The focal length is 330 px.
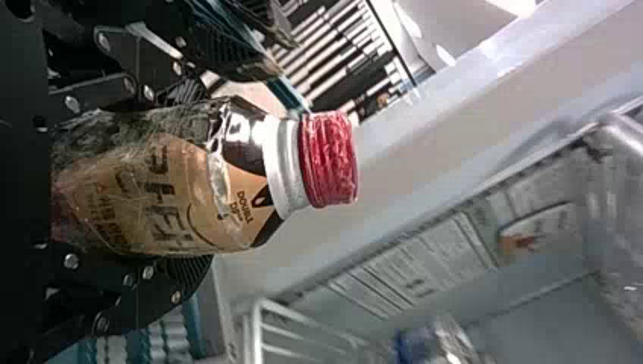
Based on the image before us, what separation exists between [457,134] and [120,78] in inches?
7.38

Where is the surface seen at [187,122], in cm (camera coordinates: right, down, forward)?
(-5.0, -2.1, 11.8)

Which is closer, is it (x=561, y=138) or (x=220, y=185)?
(x=220, y=185)

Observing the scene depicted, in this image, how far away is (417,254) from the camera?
0.302 meters

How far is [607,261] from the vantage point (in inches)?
13.53

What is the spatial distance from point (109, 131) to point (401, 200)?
189 mm

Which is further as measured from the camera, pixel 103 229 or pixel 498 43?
pixel 498 43

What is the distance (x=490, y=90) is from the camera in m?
0.198

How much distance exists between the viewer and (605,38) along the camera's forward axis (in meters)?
0.187

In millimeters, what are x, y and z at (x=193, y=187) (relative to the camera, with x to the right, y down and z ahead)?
(-45, 2, 112)

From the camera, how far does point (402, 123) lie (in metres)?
0.214

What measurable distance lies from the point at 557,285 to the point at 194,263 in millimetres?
460

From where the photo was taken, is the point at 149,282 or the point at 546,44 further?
the point at 546,44

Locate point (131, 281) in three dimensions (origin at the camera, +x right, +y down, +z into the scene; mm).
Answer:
(-69, 36, 115)

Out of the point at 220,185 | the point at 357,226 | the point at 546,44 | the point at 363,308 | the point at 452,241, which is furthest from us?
the point at 363,308

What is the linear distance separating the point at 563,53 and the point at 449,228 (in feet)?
0.496

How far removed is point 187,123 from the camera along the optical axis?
11.8 cm

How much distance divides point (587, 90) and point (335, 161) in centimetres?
19.4

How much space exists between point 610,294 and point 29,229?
1.774 feet

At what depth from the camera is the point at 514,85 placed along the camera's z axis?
7.82 inches

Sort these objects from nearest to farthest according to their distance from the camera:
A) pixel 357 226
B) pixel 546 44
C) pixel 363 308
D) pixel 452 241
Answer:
pixel 546 44
pixel 357 226
pixel 452 241
pixel 363 308

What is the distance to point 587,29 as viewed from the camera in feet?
0.600

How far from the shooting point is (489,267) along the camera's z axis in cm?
34.9
